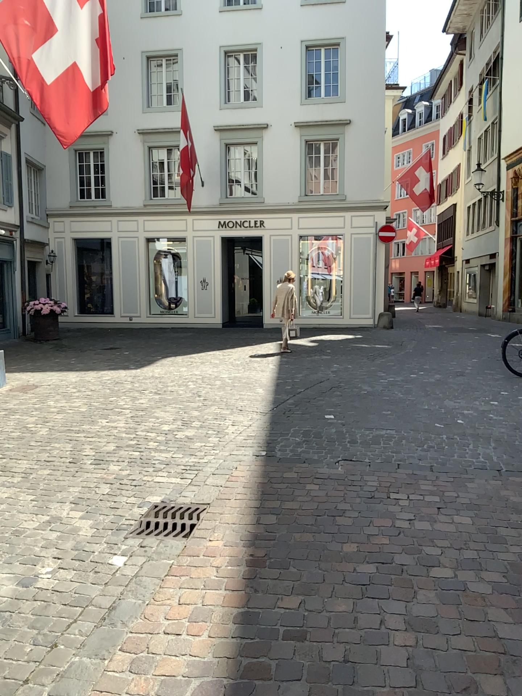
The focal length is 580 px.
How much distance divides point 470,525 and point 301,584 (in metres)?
1.19

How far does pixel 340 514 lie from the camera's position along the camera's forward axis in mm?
3559

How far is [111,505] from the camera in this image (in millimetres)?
3785

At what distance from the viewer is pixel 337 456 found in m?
4.75

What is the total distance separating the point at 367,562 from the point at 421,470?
1.62m

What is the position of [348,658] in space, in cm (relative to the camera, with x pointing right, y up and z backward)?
(33, -118, -220)

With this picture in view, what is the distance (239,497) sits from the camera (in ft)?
12.8

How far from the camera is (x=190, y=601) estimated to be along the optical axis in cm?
264

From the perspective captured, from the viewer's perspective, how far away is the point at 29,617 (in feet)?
8.30

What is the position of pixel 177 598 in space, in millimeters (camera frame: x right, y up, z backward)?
(-391, -1156, -2668)

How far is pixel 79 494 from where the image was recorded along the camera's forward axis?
3971 millimetres

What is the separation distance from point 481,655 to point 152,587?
148 centimetres

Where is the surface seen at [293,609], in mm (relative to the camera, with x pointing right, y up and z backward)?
(137, -1145, -2533)

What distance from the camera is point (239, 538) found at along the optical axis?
3268mm

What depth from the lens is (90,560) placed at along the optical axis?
305 centimetres
